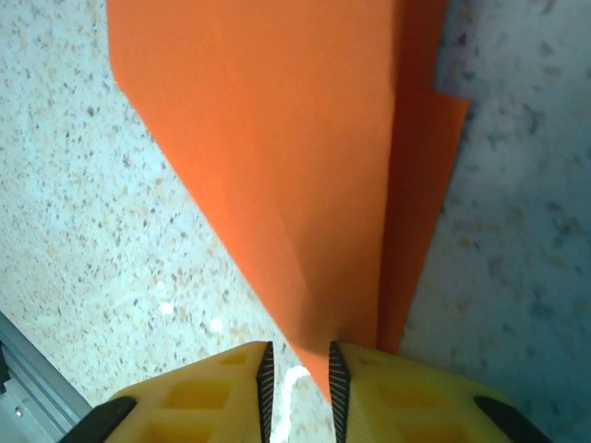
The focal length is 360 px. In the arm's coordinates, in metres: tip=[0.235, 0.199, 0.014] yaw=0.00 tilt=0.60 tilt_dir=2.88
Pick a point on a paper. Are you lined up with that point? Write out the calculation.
Paper: pixel (277, 138)
Going straight down, the gripper lands at: (315, 345)
Gap right in the picture ≈ -0.009 m
Gap up in the picture ≈ 0.054 m
Picture right, in the arm's axes = (cos(yaw), sin(yaw)) = (cos(0.00), sin(0.00)) = (1.000, 0.000)
Picture up, in the arm's axes = (-sin(yaw), cos(yaw)) = (0.000, 1.000)
Move = gap right * picture right + gap up * picture up = -0.009 * (1.000, 0.000) + 0.054 * (0.000, 1.000) = (-0.009, 0.054) m
New position = tip + move = (0.235, 0.199) + (-0.009, 0.054) = (0.226, 0.253) m
Length of the move = sqrt((-0.009)^2 + 0.054^2) = 0.055 m
Lined up (within 0.02 m)? 0.055 >= 0.02, so no
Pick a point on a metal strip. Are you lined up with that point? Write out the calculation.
Metal strip: pixel (24, 383)
Going straight down, the gripper lands at: (315, 345)
Gap right in the picture ≈ -0.303 m
Gap up in the picture ≈ -0.165 m
Picture right, in the arm's axes = (cos(yaw), sin(yaw)) = (cos(0.00), sin(0.00)) = (1.000, 0.000)
Picture up, in the arm's axes = (-sin(yaw), cos(yaw)) = (0.000, 1.000)
Move = gap right * picture right + gap up * picture up = -0.303 * (1.000, 0.000) + (-0.165) * (0.000, 1.000) = (-0.303, -0.165) m
New position = tip + move = (0.235, 0.199) + (-0.303, -0.165) = (-0.068, 0.034) m
Length of the move = sqrt((-0.303)^2 + (-0.165)^2) = 0.345 m
Lined up (within 0.02 m)? 0.345 >= 0.02, so no
